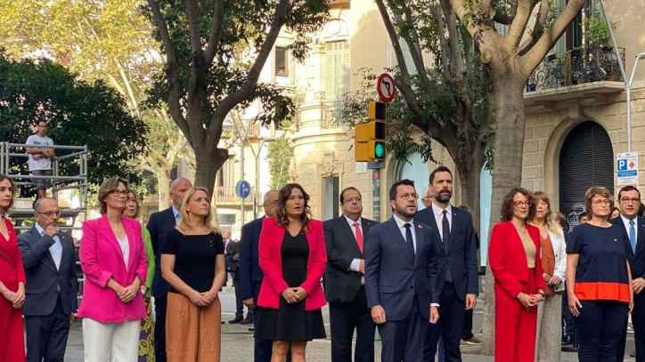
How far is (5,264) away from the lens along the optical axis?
9173 millimetres

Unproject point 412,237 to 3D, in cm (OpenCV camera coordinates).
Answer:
(73, 47, 957)

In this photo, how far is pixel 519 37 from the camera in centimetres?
1511

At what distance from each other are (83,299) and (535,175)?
24430 millimetres

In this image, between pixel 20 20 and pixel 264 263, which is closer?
pixel 264 263

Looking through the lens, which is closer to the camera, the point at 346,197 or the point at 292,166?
the point at 346,197

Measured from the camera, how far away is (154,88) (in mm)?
21459

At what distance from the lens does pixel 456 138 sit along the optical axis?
24913 millimetres

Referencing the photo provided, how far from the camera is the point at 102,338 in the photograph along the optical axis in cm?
925

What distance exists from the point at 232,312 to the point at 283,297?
1660 centimetres

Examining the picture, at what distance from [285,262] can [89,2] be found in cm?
2974

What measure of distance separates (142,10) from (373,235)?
49.7 ft

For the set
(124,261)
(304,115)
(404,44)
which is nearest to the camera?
(124,261)

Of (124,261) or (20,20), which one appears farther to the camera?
(20,20)

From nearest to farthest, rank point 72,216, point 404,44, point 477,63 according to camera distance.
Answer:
point 72,216 < point 477,63 < point 404,44

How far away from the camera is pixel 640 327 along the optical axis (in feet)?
39.0

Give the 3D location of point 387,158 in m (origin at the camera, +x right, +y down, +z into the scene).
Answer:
(2.13, -0.72, 38.12)

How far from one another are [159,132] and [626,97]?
875 inches

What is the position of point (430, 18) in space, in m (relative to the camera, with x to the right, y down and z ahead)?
(2.33, -3.50, 25.19)

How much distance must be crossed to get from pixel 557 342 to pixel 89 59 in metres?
29.4

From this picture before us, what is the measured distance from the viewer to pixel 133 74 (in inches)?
1583

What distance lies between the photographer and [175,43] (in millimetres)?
22118

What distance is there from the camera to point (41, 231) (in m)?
10.2
